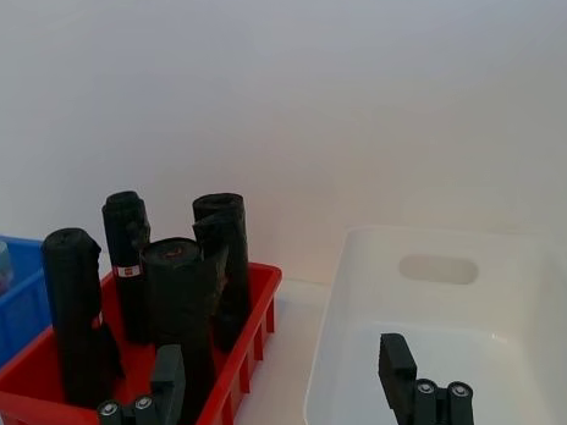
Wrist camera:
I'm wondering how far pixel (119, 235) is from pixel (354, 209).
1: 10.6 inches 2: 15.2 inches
1
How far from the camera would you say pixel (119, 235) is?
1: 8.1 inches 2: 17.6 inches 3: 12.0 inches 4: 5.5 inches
2
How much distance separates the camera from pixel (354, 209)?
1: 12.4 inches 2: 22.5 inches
2
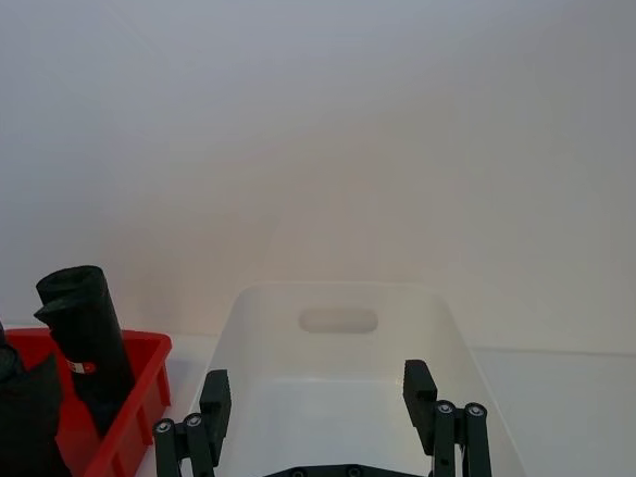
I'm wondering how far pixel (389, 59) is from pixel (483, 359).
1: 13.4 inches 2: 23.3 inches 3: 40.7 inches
1
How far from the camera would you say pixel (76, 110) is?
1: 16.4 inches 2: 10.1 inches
1
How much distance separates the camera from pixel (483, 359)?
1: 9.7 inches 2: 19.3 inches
2
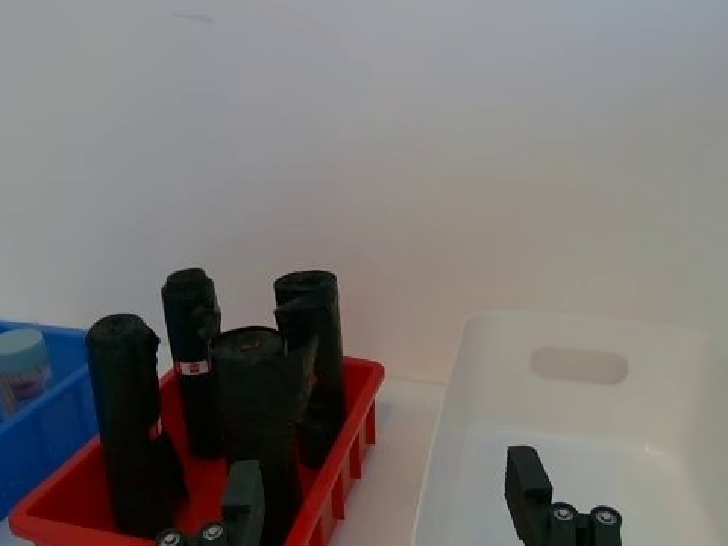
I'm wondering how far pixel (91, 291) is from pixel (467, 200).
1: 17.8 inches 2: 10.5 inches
1
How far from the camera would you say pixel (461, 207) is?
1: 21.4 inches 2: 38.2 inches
1
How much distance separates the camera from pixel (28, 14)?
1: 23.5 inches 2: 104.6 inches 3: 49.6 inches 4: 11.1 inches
1
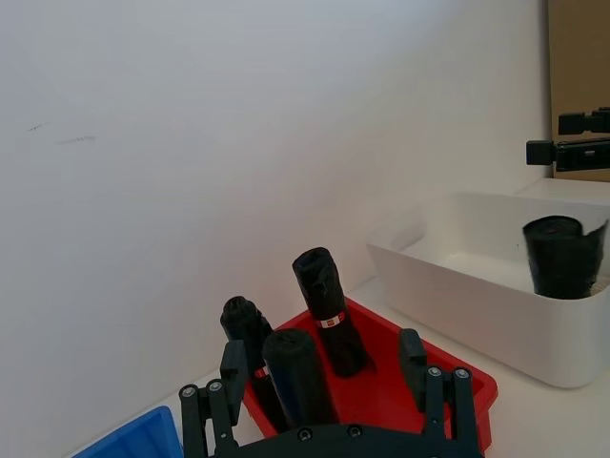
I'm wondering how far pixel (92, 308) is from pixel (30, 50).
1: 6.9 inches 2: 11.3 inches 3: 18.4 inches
2
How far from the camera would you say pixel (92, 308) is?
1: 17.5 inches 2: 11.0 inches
1
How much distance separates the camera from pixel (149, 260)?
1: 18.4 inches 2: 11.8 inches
1
